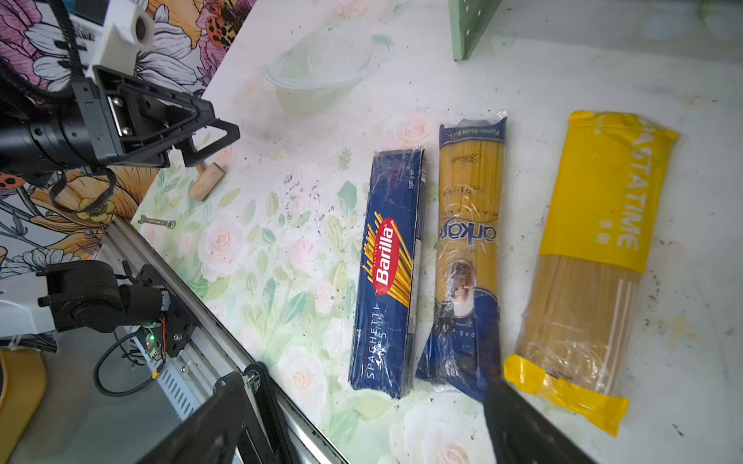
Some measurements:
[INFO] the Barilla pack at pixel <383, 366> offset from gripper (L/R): 22 millimeters right
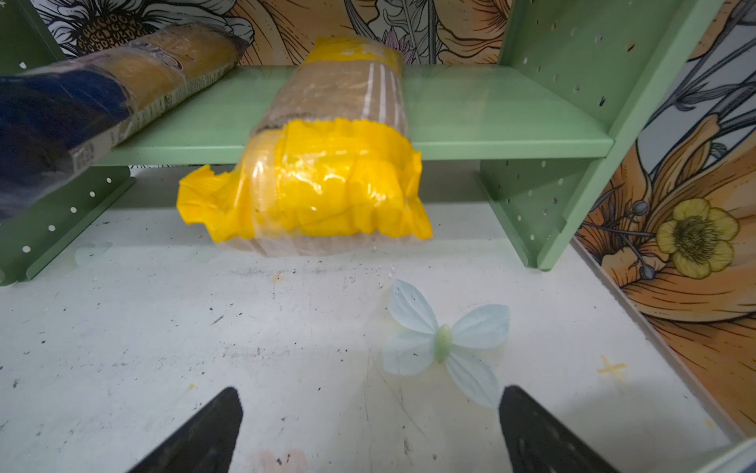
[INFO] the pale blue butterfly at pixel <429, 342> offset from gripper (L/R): 48 millimeters right
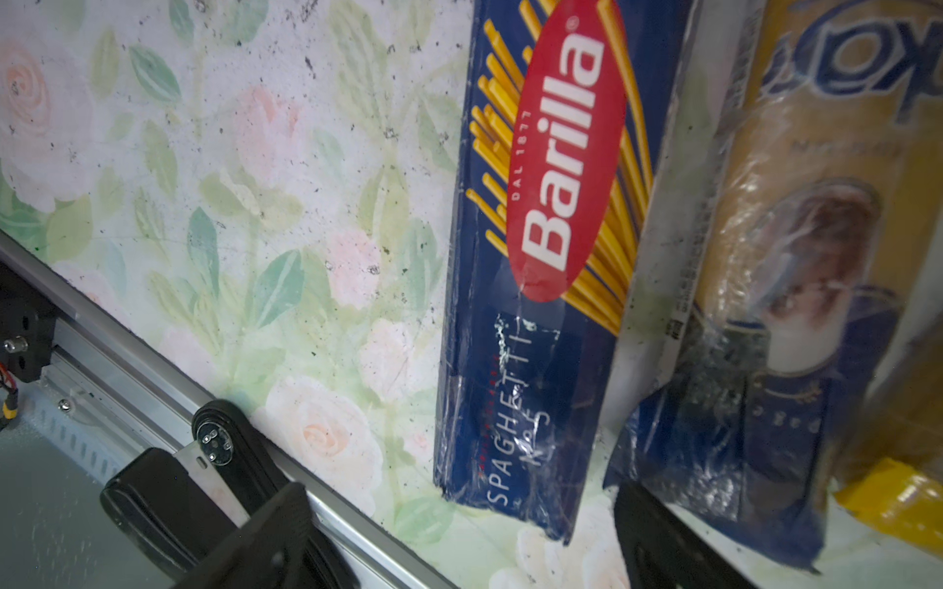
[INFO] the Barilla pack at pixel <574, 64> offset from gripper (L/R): 34 millimeters right
